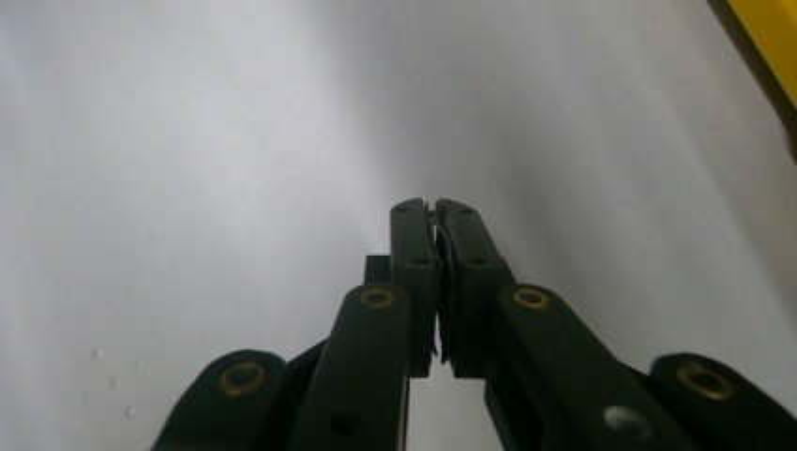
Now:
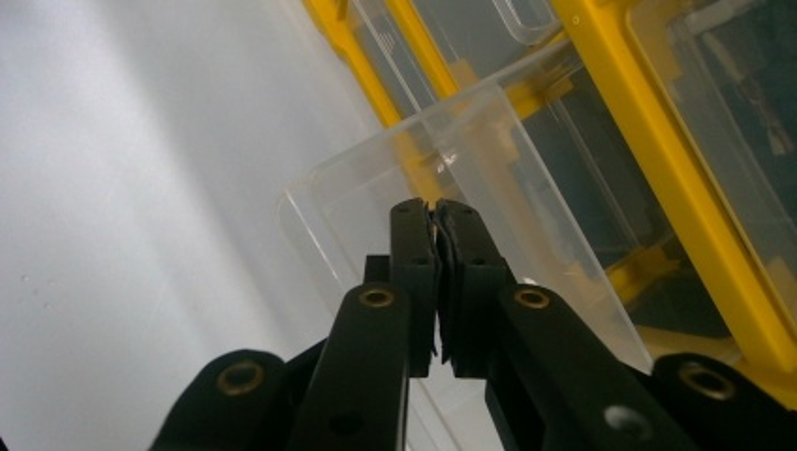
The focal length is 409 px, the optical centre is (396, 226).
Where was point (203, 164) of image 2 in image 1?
[419, 151]
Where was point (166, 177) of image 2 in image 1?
[351, 175]
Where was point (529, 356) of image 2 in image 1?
on the gripper
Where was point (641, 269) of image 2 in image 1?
out of view
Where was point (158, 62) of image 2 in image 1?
out of view
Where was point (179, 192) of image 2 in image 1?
[374, 204]
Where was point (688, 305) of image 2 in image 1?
out of view
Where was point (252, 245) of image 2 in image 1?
hidden
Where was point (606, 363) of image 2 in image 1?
on the gripper
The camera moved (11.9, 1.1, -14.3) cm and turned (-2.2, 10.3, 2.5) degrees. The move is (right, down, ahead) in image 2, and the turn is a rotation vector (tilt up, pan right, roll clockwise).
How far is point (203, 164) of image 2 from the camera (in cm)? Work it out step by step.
Match in image 1: (419, 151)
Lens distortion: small
Corrected for the turn = (419, 151) rotated by (2.2, -10.3, -2.5) degrees = (341, 135)
Shift in x = 341 - 203 = 138 px
Pixels from centre = 341 - 396 = -55 px
Depth = (focal length * move right - pixels from centre * move ahead) / shift = (409 * 11.9 - (-55) * (-14.3)) / 138 = (4867.1 - 786.5) / 138 = 4080.6 / 138 = 29.6 cm
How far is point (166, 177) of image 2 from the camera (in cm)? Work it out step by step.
Match in image 1: (351, 175)
Lens distortion: small
Corrected for the turn = (351, 175) rotated by (2.2, -10.3, -2.5) degrees = (271, 160)
Shift in x = 271 - 166 = 105 px
Pixels from centre = 271 - 396 = -125 px
Depth = (focal length * move right - pixels from centre * move ahead) / shift = (409 * 11.9 - (-125) * (-14.3)) / 105 = (4867.1 - 1787.5) / 105 = 3079.6 / 105 = 29.3 cm
